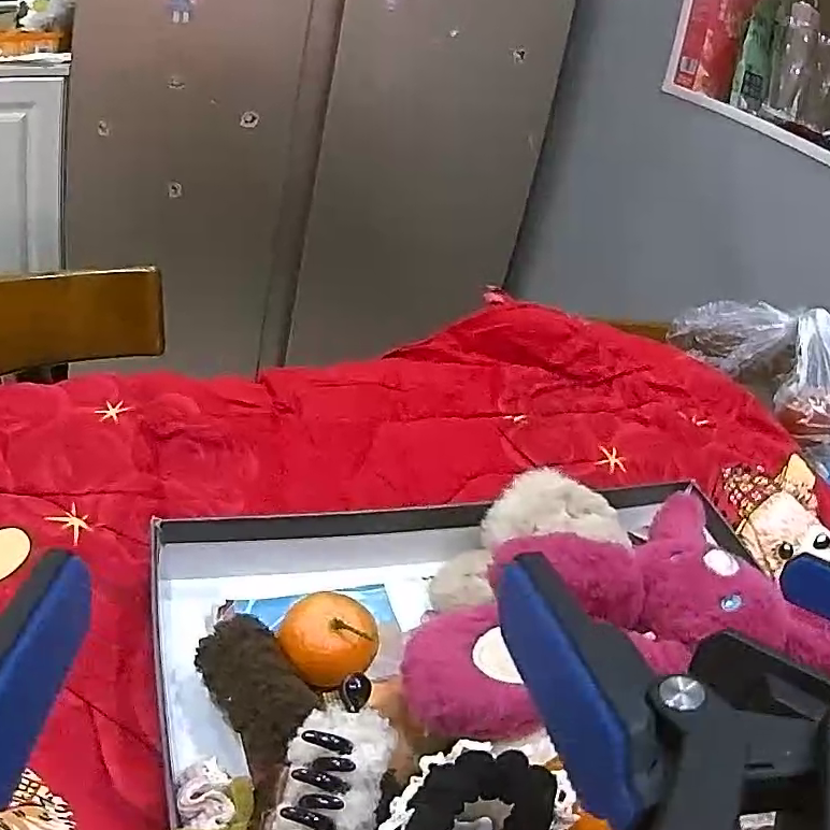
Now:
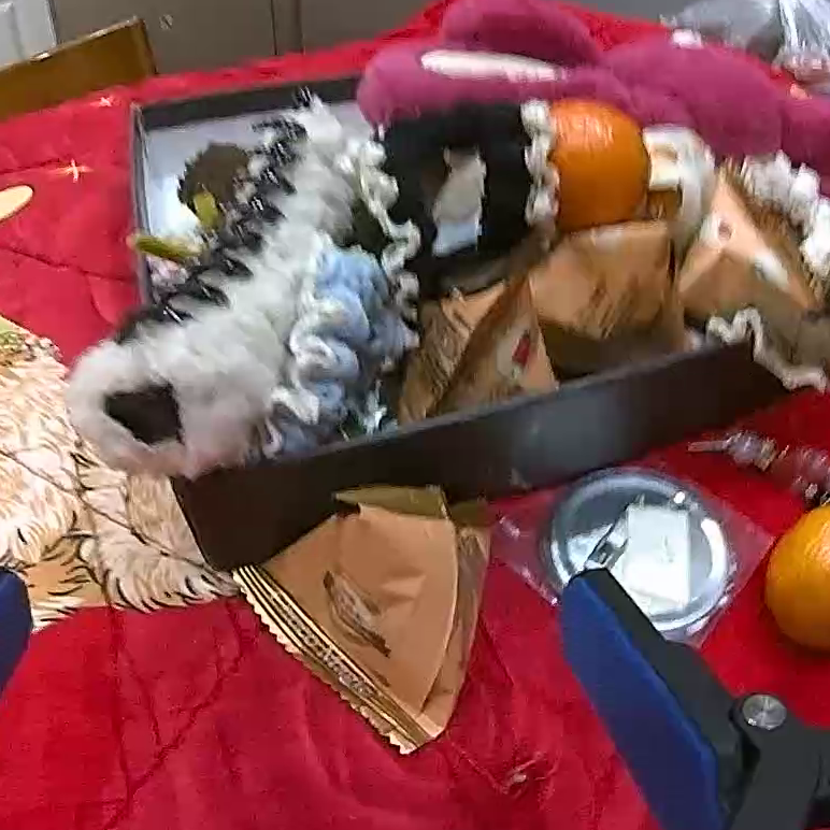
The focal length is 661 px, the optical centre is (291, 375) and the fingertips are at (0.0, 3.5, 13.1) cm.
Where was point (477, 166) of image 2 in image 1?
[500, 803]
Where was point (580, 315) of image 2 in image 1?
out of view
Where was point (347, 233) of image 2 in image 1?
out of view
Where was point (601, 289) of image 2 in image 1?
out of view
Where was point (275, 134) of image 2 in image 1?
[324, 750]
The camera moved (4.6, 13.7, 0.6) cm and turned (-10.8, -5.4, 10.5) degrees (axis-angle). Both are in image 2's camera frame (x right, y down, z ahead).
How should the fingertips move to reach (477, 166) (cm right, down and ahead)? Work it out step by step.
In image 1: (500, 803)
Lens distortion: too large to triangulate
Estimated depth ~ 15.4 cm
Right of the camera ~ 4.6 cm
Down from the camera ~ -5.2 cm
From the fingertips = (right, down, depth) - fingertips = (4.6, -5.2, 15.4) - (0.0, 3.5, 13.1) = (4.6, -8.7, 2.3) cm
Would closing now pinch that exact spot? no
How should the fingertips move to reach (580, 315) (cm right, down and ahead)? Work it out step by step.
In image 1: out of view, so can't triangulate
Estimated depth ~ 15.7 cm
Right of the camera ~ 7.4 cm
Down from the camera ~ -1.5 cm
From the fingertips = (right, down, depth) - fingertips = (7.4, -1.5, 15.7) - (0.0, 3.5, 13.1) = (7.4, -5.0, 2.6) cm
Would closing now pinch that exact spot? no
